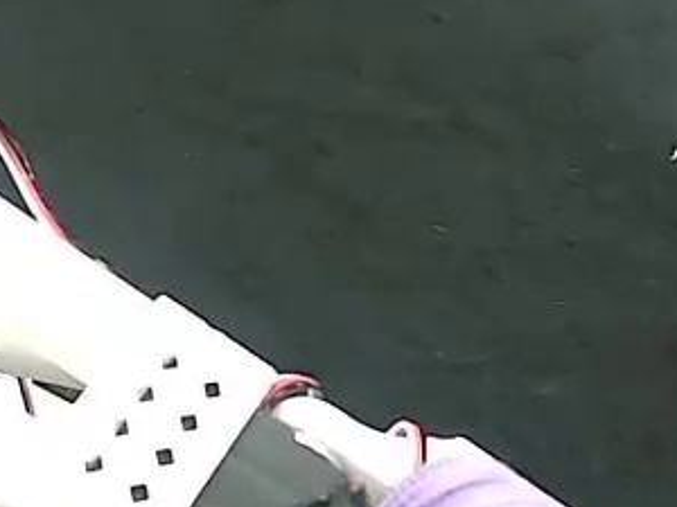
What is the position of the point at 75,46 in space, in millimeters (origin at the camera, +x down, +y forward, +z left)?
(-84, 441, 106)

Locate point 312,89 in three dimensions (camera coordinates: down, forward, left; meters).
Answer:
(-0.071, 0.457, 0.011)

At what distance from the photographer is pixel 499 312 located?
423 millimetres

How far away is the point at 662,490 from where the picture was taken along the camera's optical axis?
1.300ft

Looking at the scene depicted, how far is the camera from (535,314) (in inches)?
16.76

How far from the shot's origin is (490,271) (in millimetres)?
431

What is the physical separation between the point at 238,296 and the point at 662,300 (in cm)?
18.5

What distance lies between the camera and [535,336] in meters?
0.42

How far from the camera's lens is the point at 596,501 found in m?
0.39

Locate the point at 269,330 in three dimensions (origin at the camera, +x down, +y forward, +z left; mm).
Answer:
(30, 395, 26)

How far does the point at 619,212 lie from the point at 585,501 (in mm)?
139

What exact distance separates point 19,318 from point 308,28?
0.938 ft

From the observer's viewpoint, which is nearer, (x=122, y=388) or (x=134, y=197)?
(x=122, y=388)

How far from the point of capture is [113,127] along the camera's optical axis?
1.397 feet

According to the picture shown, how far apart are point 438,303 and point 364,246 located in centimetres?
3.9

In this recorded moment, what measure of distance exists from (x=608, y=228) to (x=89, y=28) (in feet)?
0.78

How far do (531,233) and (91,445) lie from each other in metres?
0.28

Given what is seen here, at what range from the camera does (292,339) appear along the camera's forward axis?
1.296 ft

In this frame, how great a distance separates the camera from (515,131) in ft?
1.54

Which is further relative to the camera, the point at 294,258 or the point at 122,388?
the point at 294,258
